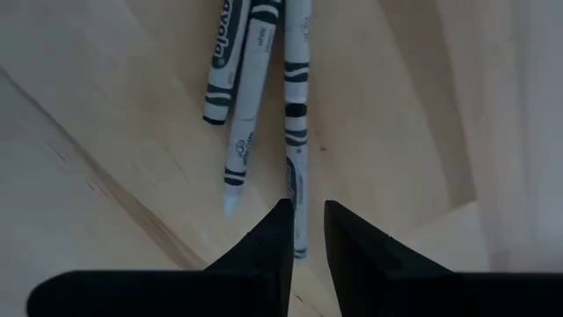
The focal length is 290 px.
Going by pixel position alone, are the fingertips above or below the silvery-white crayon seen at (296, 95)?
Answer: below
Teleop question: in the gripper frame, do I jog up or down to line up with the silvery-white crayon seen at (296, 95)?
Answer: up
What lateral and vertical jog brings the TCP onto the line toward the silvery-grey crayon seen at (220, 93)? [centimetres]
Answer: left: 3.1; up: 4.3
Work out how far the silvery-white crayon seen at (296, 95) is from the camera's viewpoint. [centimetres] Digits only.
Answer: 10.0
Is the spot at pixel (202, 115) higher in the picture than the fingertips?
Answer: yes
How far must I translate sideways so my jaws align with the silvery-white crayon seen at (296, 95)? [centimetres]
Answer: left: 0.6
